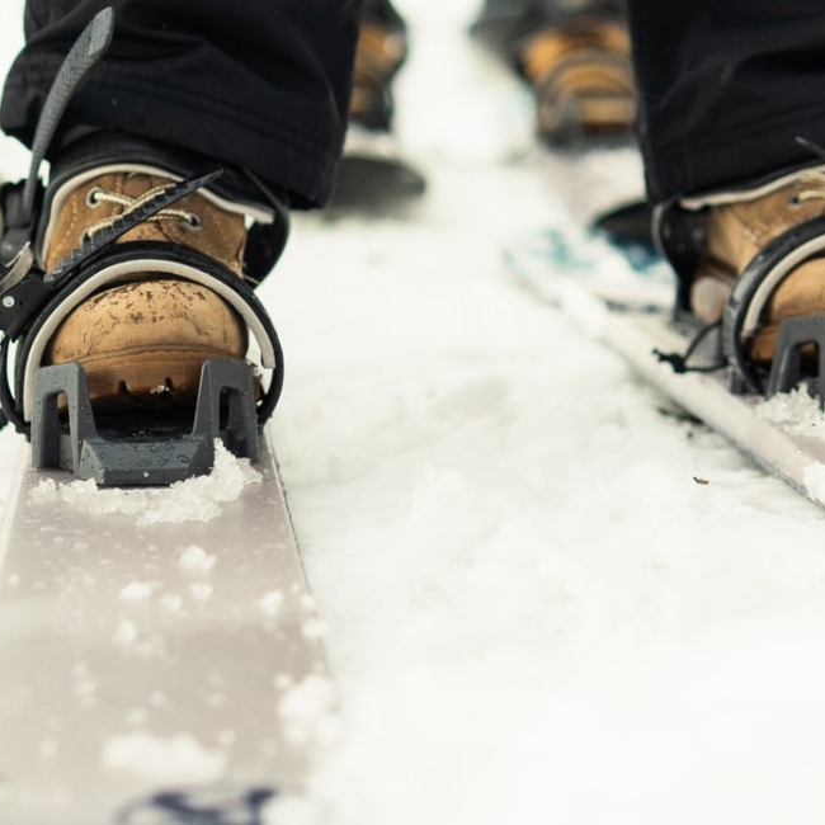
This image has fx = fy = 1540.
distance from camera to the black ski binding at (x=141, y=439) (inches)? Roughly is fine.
~28 in

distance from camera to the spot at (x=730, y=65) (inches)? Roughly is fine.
~35 in

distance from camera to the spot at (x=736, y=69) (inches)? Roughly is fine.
~35 in

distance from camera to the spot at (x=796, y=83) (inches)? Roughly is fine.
~35 in

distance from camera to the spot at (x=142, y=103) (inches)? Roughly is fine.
~30 in

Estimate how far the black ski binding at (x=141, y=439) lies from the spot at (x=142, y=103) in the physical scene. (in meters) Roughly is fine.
~0.18 m

